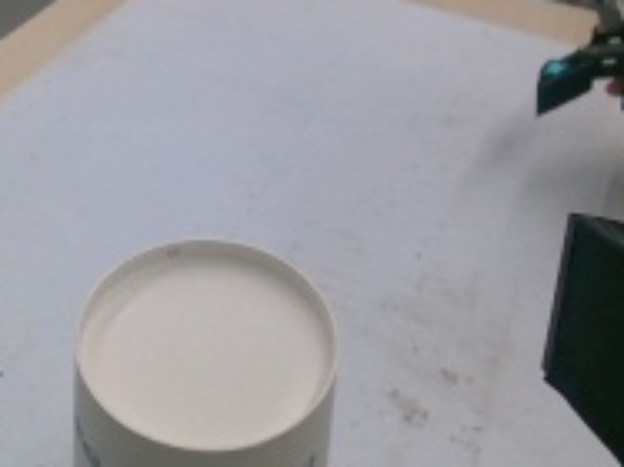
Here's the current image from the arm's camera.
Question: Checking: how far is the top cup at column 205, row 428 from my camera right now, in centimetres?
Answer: It's about 13.2 centimetres away.

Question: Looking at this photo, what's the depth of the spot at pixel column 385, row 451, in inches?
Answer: Its depth is about 13.3 inches.

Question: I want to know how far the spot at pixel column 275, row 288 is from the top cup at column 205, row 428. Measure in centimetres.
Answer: Somewhere around 3.9 centimetres.

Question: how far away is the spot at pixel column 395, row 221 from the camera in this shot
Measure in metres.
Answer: 0.452 metres, roughly.

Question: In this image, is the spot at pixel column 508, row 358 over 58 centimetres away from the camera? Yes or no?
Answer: no

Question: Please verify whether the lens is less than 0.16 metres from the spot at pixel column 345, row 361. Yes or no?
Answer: no

